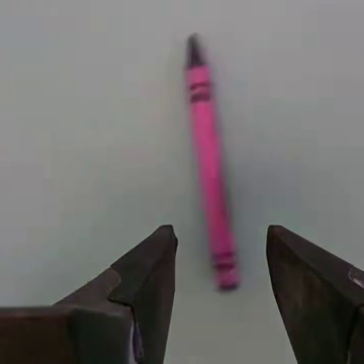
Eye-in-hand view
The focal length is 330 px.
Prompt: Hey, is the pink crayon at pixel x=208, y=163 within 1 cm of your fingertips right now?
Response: no

